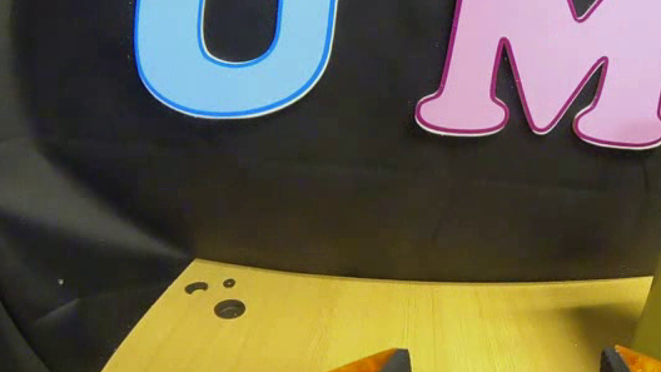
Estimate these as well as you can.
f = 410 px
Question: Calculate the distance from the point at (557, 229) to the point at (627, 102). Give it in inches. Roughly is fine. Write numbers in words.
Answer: Nine inches

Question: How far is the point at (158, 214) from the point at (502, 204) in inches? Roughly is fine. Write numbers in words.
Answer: Twenty-one inches

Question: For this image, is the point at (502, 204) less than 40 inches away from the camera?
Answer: Yes

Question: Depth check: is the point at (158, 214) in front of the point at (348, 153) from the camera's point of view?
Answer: No

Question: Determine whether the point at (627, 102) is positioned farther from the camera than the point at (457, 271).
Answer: No

